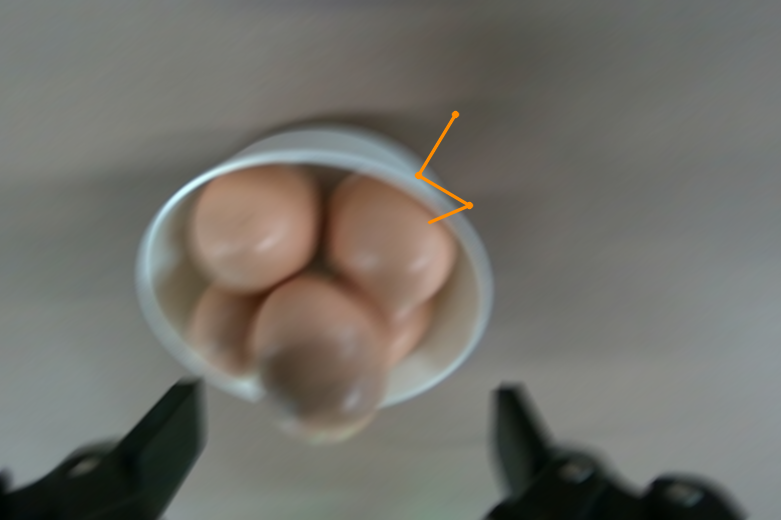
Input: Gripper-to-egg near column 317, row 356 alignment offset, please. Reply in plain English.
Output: The in-plane displacement between the gripper axis and the egg near column 317, row 356 amounts to 9mm left and 19mm up.
